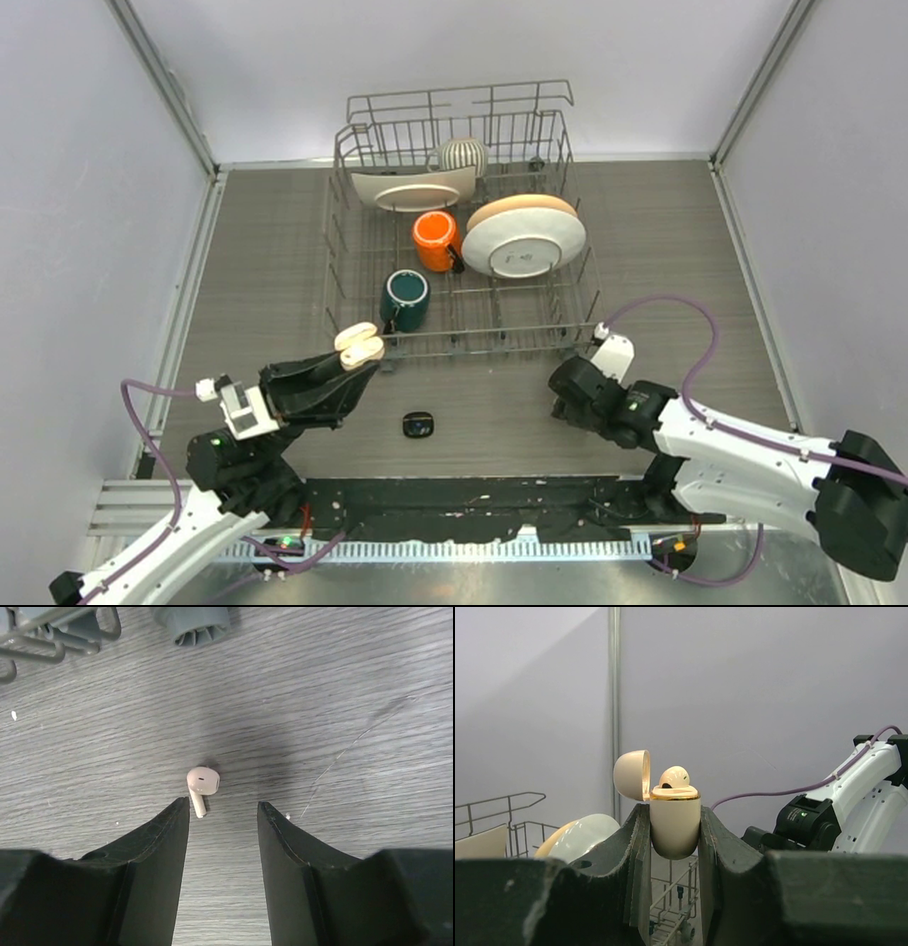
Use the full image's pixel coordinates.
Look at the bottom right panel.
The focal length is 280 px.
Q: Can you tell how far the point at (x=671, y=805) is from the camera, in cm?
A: About 11.1 centimetres from the camera.
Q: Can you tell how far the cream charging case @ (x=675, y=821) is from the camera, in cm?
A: About 11.3 centimetres from the camera.
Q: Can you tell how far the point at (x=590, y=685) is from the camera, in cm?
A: About 93.7 centimetres from the camera.
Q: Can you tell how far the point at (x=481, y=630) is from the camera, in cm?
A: About 63.8 centimetres from the camera.
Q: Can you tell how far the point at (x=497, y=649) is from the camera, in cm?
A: About 67.2 centimetres from the camera.
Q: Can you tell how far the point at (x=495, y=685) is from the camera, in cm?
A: About 67.5 centimetres from the camera.
